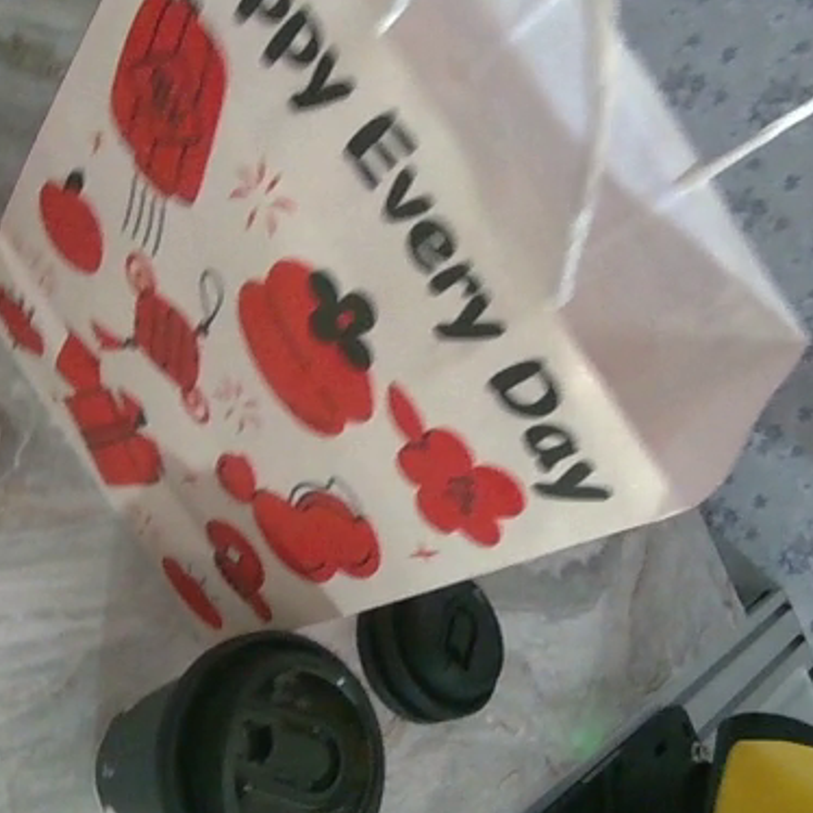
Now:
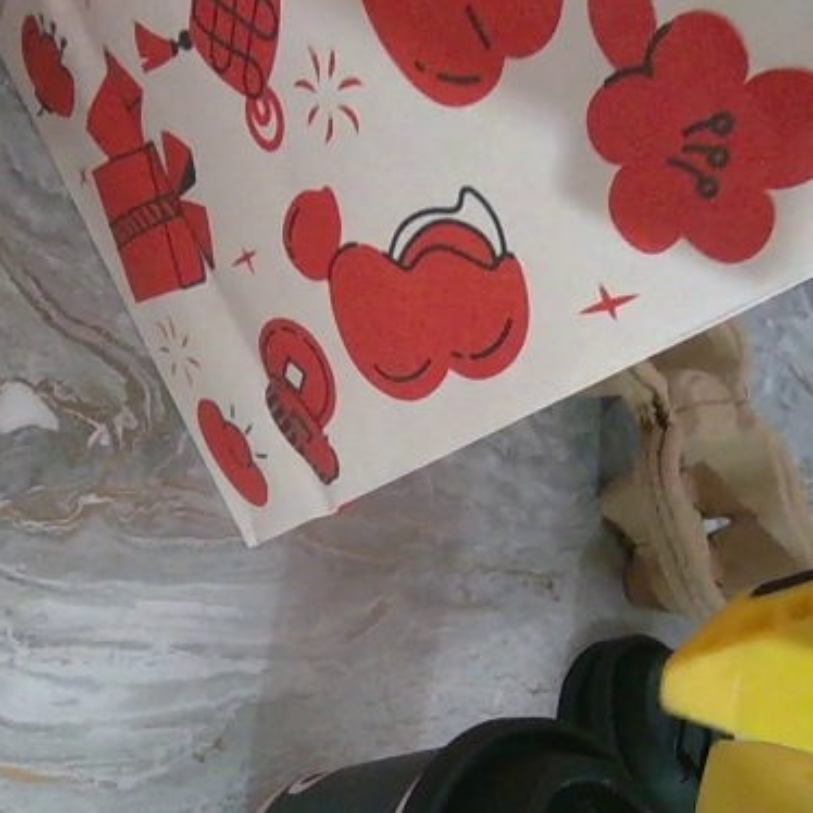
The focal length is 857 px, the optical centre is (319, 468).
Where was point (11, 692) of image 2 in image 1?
out of view
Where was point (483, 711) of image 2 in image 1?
hidden
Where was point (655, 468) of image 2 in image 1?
hidden
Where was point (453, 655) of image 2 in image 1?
hidden
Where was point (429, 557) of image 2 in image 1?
hidden
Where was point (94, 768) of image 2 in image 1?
out of view
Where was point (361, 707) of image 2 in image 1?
[187, 643]
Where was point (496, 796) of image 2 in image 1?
[225, 683]
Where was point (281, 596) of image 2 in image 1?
[112, 566]
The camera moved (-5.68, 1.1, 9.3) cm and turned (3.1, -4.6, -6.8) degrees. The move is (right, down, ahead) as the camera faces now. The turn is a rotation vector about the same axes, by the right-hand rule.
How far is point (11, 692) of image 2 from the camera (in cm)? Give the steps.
Match in image 1: out of view, so can't triangulate
Depth ≈ 25.2 cm
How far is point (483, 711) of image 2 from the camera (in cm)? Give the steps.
Match in image 1: hidden, so can't triangulate
Depth ≈ 34.7 cm
